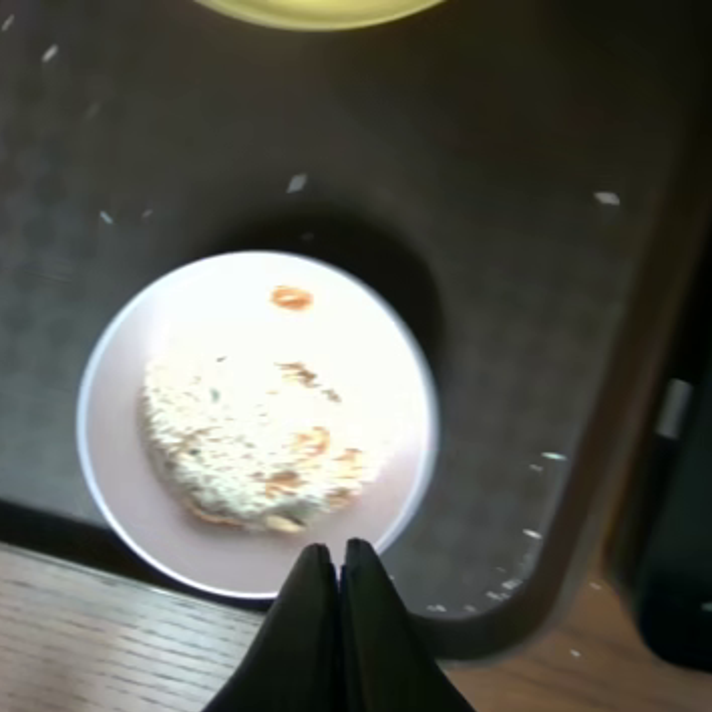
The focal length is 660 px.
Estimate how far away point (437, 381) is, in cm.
26.7
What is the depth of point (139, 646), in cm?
28.2
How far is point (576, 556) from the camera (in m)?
0.269
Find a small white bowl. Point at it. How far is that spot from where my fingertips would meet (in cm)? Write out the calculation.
Where the fingertips would meet: pixel (322, 599), depth ≈ 9.5 cm
Small white bowl: pixel (234, 562), depth ≈ 24.3 cm
Forward = object depth - fingertip depth = 24.3 - 9.5 = 14.8 cm
Right of the fingertips ≈ -3.3 cm
Down from the fingertips ≈ 4.1 cm
Total distance = √(forward² + right² + down²) = √(14.8² + (-3.3)² + 4.1²) = 15.7 cm
